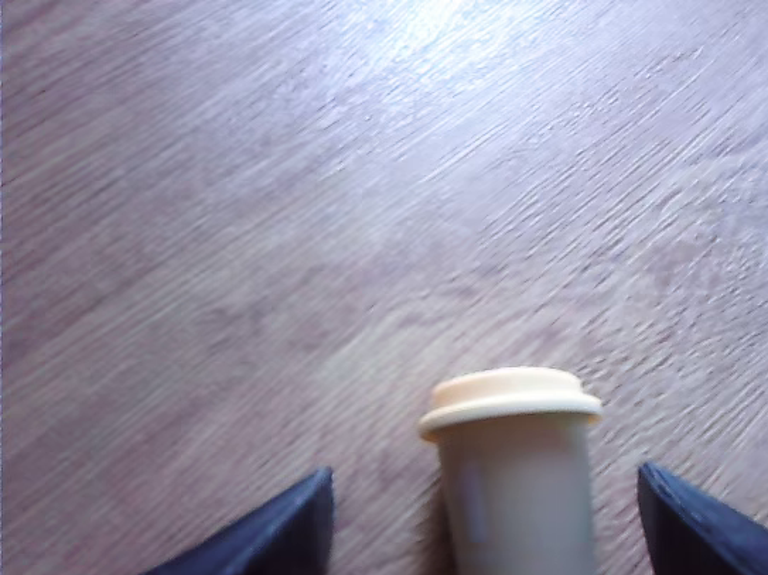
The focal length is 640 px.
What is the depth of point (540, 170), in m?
0.192
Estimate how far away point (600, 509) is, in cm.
14.4
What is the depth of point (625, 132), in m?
0.205
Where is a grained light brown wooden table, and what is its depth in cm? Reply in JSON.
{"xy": [284, 212], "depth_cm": 17.2}
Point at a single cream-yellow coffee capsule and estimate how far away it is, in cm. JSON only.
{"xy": [516, 495], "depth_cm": 11.5}
